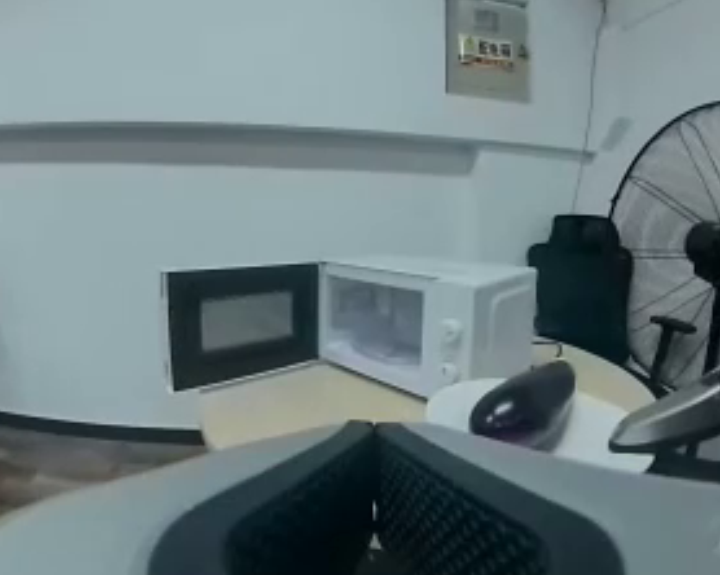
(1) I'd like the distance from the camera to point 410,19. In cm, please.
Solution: Roughly 147.0 cm.
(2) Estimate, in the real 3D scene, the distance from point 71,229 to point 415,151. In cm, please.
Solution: Roughly 160.9 cm.
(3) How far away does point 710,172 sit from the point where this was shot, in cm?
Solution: Roughly 119.3 cm.
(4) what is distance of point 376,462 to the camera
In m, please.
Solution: Roughly 0.105 m.
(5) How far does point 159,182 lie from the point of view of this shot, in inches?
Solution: Roughly 60.7 in.
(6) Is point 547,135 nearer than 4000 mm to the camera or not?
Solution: Yes.
